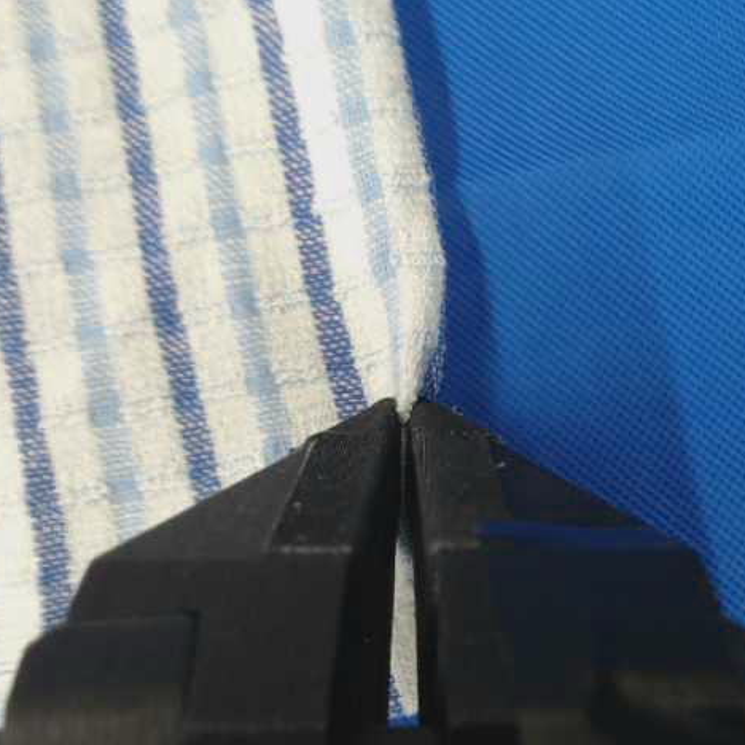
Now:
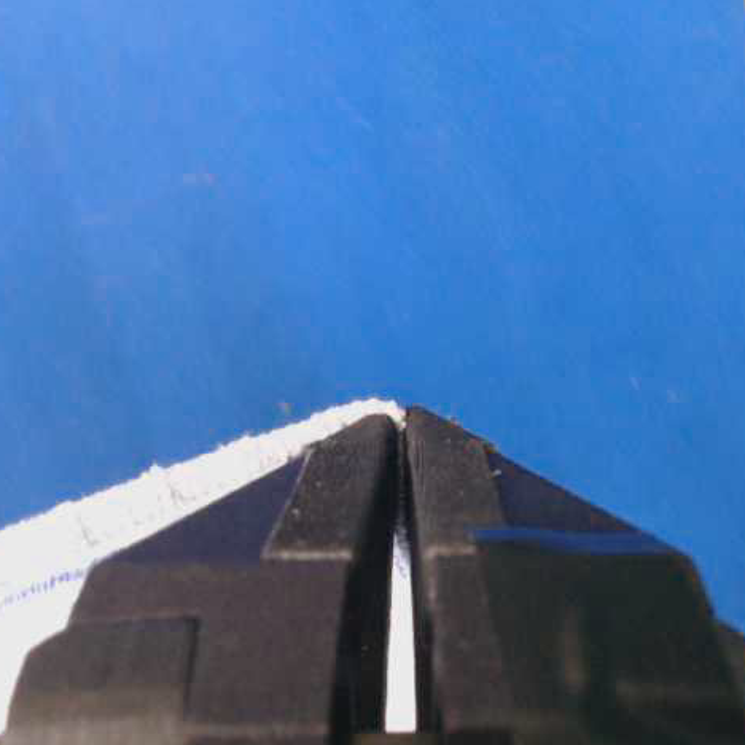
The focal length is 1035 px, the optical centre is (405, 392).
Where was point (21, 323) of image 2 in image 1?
out of view
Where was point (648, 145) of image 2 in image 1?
out of view
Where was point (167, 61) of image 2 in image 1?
out of view
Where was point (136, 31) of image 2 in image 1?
out of view
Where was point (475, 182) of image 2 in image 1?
out of view
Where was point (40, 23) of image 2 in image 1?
out of view
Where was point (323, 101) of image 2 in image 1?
out of view
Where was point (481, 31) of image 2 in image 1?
out of view
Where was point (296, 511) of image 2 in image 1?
on the gripper
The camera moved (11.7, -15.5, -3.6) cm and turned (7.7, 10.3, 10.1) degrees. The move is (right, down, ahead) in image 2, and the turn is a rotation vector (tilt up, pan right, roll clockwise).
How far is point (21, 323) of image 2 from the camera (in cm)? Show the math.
Same point in image 1: out of view, so can't triangulate
Depth ≈ 25.7 cm
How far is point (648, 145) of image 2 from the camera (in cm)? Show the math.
Same point in image 1: out of view, so can't triangulate
Depth ≈ 28.0 cm
